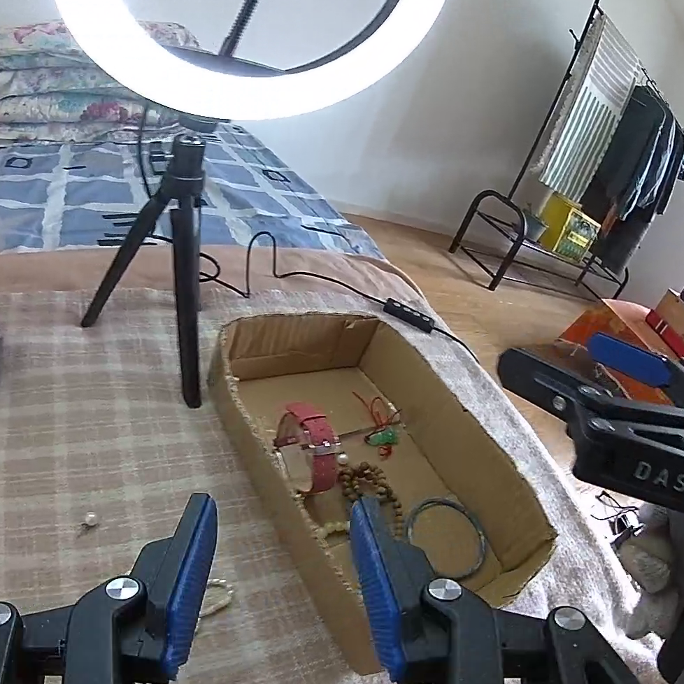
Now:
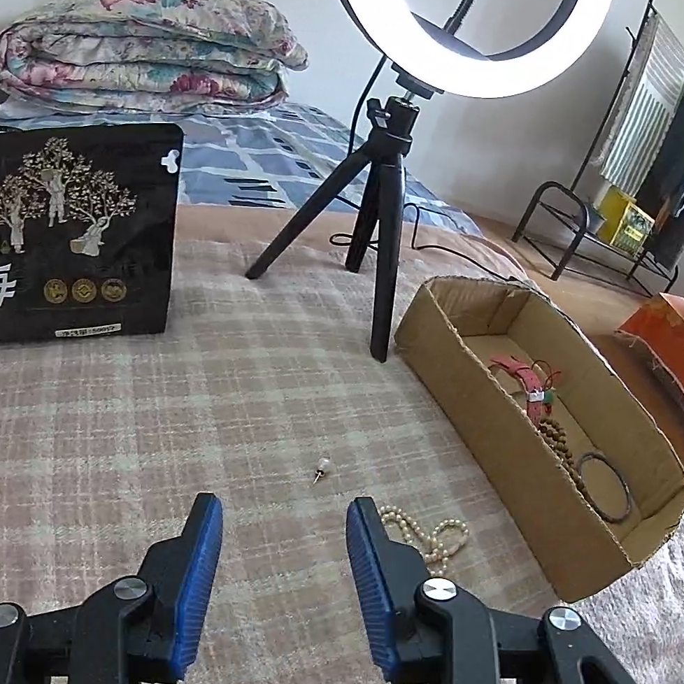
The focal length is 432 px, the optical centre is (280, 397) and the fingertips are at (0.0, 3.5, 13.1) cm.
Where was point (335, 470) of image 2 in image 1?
[103, 523]
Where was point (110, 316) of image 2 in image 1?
out of view
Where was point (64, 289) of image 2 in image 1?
out of view
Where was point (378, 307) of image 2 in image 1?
[183, 352]
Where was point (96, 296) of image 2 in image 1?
out of view
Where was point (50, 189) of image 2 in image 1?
out of view
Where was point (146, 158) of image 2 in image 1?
out of view
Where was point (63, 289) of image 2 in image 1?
out of view
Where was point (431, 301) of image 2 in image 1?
[220, 348]
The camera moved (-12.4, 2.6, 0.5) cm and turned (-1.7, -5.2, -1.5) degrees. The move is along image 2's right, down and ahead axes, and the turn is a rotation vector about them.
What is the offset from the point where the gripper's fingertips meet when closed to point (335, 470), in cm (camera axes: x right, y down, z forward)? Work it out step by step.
In image 1: (103, 523)
Lens distortion: too large to triangulate
Depth ≈ 25.4 cm
Right of the camera = (x − centre x) × depth ÷ focal length = (335 − 280) × 25.4 ÷ 432 = 3.2 cm
Down from the camera = (y − centre y) × depth ÷ focal length = (470 − 397) × 25.4 ÷ 432 = 4.3 cm
From the fingertips = (right, down, depth) − fingertips = (3.2, 4.3, 25.4) − (0.0, 3.5, 13.1) = (3.2, 0.8, 12.3) cm
Between the fingers? no
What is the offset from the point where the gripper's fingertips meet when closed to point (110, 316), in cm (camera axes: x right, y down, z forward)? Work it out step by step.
In image 1: out of view, so can't triangulate
Depth ≈ 26.8 cm
Right of the camera ≈ -11.3 cm
Down from the camera ≈ -5.4 cm
From the fingertips = (right, down, depth) − fingertips = (-11.3, -5.4, 26.8) − (0.0, 3.5, 13.1) = (-11.3, -8.9, 13.7) cm
Between the fingers? no
